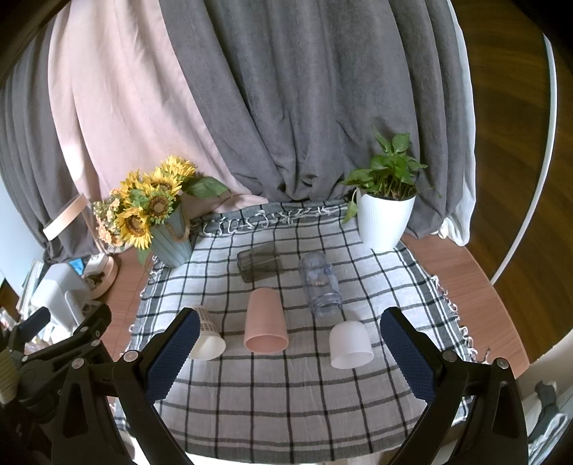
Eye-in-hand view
I want to know how far the pink cup located at (266, 326) is from the camera. No need to be exact. Write numbers in words.
Answer: three hundred thirty-four millimetres
Compute the depth of the white potted plant located at (385, 218) in camera coordinates. No need to be exact. Write numbers in words.
Answer: four hundred forty-three millimetres
From where this photo was taken, how far away is the spot at (189, 246)? No need to be exact. Write numbers in words.
Answer: five hundred eighty millimetres
Please report the distance between the lens and the spot at (401, 157). No need to be exact. Write numbers in words.
Answer: three hundred fifty-two millimetres
Estimate how far the spot at (316, 193) lies from the pink cup located at (266, 326) in the physical scene. No need to be exact. Write numbers in words.
Answer: four hundred five millimetres
The checked cloth located at (287, 401): more than 590 millimetres from the lens or not?
Answer: no
which one is more distant the spot at (316, 193) or the white cup located at (350, 343)
Answer: the spot at (316, 193)
